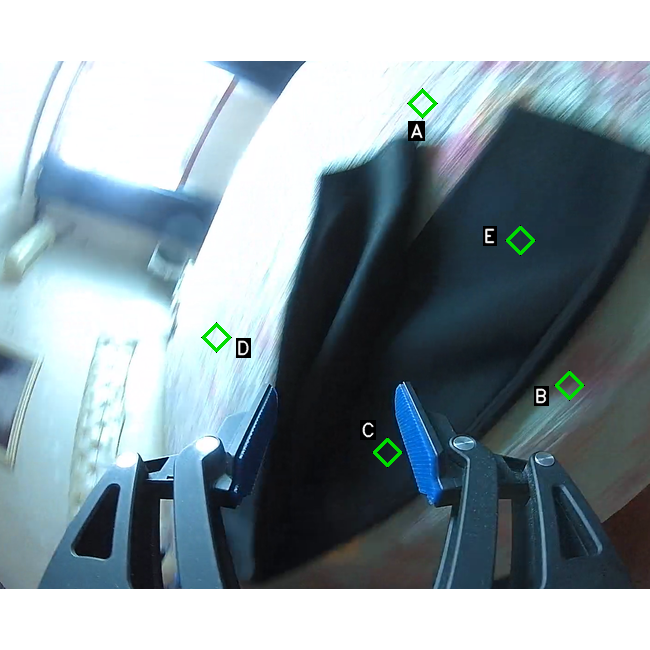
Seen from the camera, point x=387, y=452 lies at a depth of 191 millimeters.
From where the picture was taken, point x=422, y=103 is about 249 millimeters away.
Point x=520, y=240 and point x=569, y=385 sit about 96 millimeters from each other.
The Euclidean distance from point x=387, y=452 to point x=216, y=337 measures 532 millimeters.
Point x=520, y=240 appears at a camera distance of 145 millimeters.
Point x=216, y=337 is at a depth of 626 millimeters.
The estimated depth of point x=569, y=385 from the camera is 106 millimeters.
